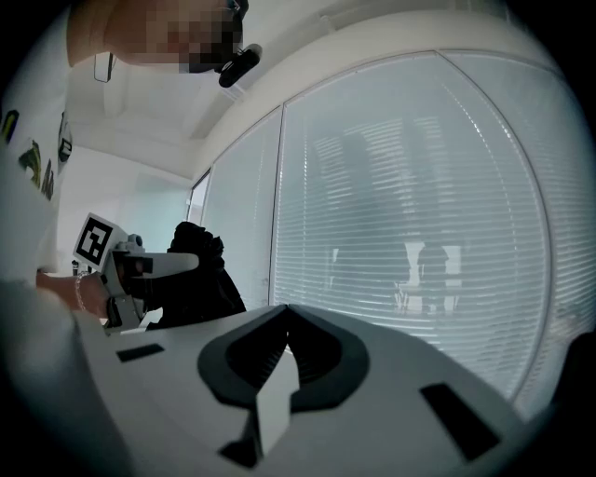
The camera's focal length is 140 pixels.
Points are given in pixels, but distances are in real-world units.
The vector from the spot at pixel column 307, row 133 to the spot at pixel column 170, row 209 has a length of 219.0cm.
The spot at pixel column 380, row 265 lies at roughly 39.3cm from the camera.
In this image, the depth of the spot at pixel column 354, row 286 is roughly 43.1cm.
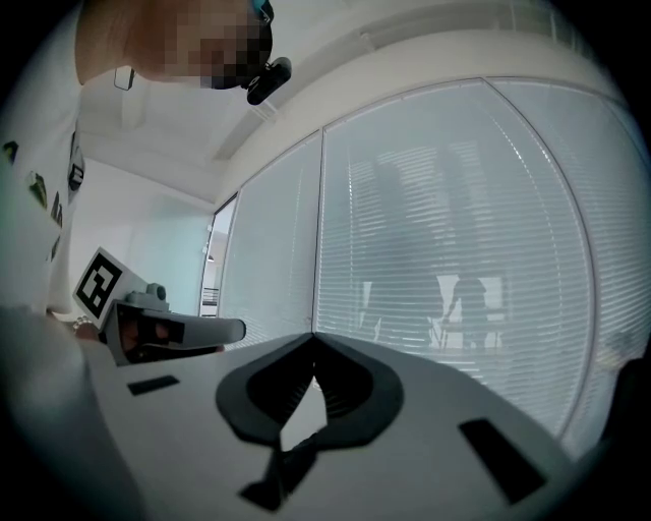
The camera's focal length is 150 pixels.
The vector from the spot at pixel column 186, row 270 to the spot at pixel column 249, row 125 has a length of 215.5cm.
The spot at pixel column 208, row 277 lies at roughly 177.3cm from the camera.
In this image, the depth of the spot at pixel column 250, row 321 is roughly 88.7cm.
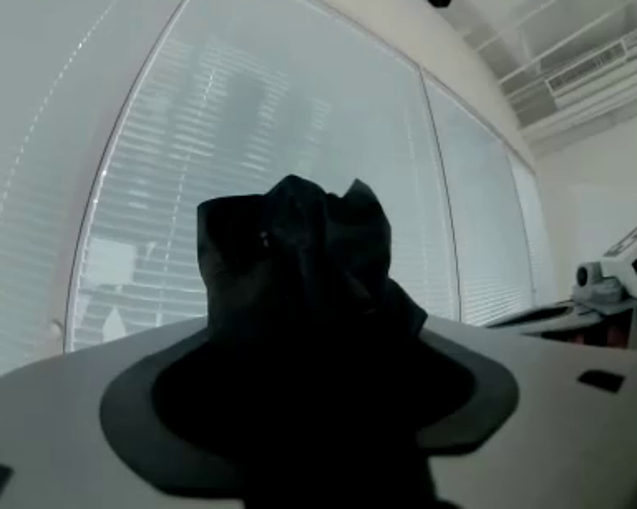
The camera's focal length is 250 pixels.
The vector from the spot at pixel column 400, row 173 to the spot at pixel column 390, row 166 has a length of 4.9cm.
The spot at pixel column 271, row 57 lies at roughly 54.8cm from the camera.
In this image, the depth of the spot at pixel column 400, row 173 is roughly 78.1cm.
